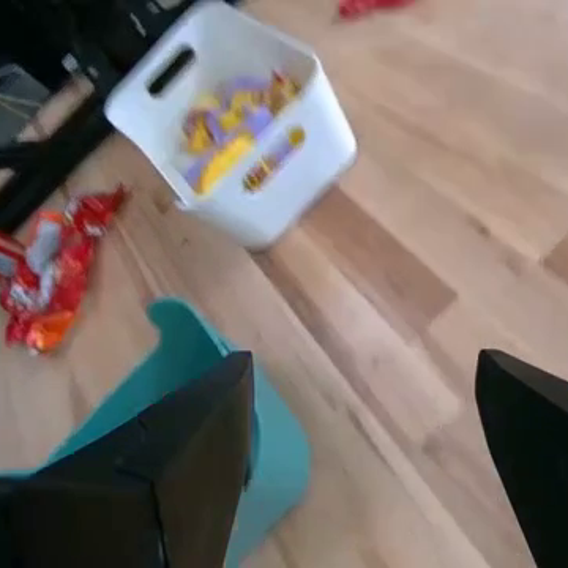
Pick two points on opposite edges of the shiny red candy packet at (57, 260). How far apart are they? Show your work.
Actual size: about 15.4 cm
Edge pixels: (22, 342), (85, 196)
Size in pixels = sqrt((85 - 22)^2 + (342 - 196)^2) = 159 px
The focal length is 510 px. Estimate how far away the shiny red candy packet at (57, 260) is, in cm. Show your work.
Distance = focal length * actual size / size in pixels = 510 * 15.4 / 159 = 49.4 cm
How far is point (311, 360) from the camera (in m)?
0.34
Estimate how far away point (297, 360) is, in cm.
34.9
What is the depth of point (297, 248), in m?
0.39
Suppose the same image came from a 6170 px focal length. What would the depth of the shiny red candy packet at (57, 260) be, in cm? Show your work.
Distance = focal length * actual size / size in pixels = 6170 * 15.4 / 159 = 597.6 cm
